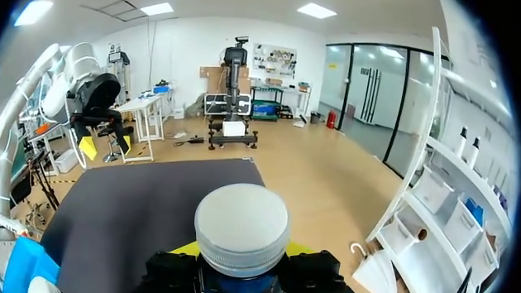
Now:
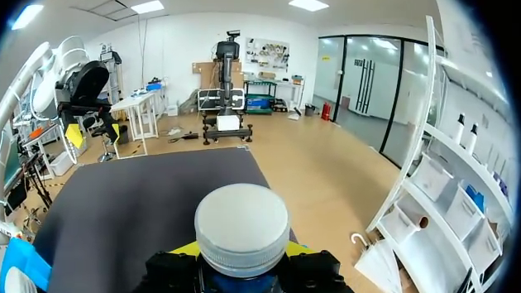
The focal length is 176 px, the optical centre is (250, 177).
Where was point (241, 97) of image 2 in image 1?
[248, 103]
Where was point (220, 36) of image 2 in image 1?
[228, 42]
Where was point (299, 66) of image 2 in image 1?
[306, 73]
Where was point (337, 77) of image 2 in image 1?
[343, 85]
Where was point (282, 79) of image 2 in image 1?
[288, 86]
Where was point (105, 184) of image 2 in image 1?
[113, 189]
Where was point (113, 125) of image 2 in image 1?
[125, 137]
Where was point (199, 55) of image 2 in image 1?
[207, 58]
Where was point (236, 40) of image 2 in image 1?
[244, 46]
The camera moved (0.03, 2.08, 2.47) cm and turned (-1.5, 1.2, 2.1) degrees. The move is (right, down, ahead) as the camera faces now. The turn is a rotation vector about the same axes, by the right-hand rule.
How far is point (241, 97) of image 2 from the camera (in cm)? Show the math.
In image 1: (248, 103)
Lens distortion: too large to triangulate
Estimated depth ≈ 329.0 cm
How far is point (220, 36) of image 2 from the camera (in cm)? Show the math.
In image 1: (228, 42)
Lens distortion: too large to triangulate
Estimated depth ≈ 292.2 cm
